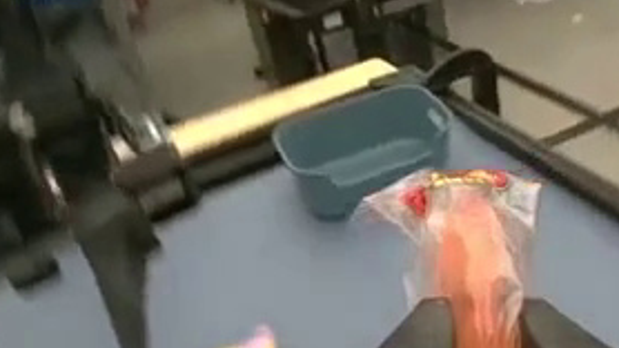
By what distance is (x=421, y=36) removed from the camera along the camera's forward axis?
2.479m

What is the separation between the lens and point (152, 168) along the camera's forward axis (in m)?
0.360

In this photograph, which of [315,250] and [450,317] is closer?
[450,317]

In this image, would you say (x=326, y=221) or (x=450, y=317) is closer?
(x=450, y=317)

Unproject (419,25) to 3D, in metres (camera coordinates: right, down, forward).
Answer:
(0.382, -0.504, 2.456)

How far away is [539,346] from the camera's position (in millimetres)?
84

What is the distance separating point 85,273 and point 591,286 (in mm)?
428

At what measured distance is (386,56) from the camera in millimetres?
2457

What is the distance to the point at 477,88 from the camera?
0.821 m

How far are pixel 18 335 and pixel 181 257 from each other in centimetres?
13.8

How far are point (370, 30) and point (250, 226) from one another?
6.047ft

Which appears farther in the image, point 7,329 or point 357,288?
point 7,329

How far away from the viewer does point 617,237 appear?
1.746 ft

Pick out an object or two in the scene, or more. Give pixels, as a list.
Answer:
- red clear-wrapped candy (466, 297)

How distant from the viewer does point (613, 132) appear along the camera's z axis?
228.0 cm

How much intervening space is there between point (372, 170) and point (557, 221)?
0.626 feet

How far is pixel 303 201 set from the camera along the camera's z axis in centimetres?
68.2

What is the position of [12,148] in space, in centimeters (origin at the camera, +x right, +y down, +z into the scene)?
(-12.3, -1.0, 32.6)
